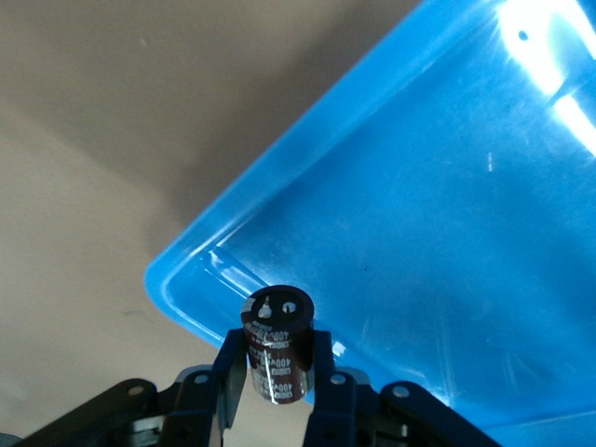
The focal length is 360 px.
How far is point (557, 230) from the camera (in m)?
0.173
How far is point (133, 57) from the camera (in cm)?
15.3
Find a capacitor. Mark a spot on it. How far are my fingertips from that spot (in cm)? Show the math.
Where the fingertips would meet: pixel (278, 363), depth ≈ 16.4 cm
Capacitor: pixel (277, 343), depth ≈ 13.8 cm
Forward = object depth - fingertip depth = 13.8 - 16.4 = -2.6 cm
Right of the fingertips ≈ 0.2 cm
Down from the fingertips ≈ -1.8 cm
Distance = √(forward² + right² + down²) = √((-2.6)² + 0.2² + (-1.8)²) = 3.2 cm
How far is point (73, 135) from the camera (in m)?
0.184
